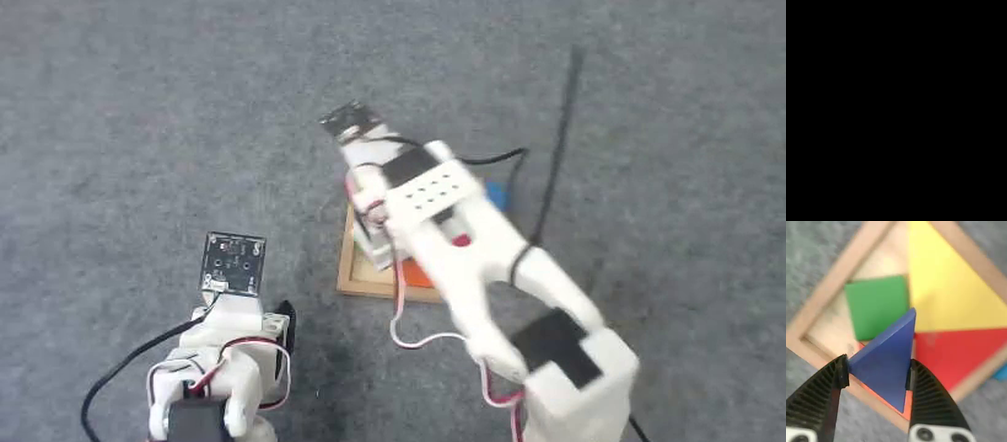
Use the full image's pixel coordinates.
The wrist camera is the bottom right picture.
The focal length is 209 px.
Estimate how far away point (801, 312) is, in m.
0.14
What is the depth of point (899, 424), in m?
0.16
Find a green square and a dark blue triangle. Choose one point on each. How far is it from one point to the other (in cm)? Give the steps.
Green square: pixel (876, 306), depth ≈ 12.9 cm
Dark blue triangle: pixel (887, 359), depth ≈ 11.2 cm
Gap across the image ≈ 3.1 cm
Depth gap = 12.9 - 11.2 = 1.7 cm
Distance = √(gap across the image² + depth gap²) = √(3.1² + 1.7²) = 3.5 cm
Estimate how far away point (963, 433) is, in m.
0.07
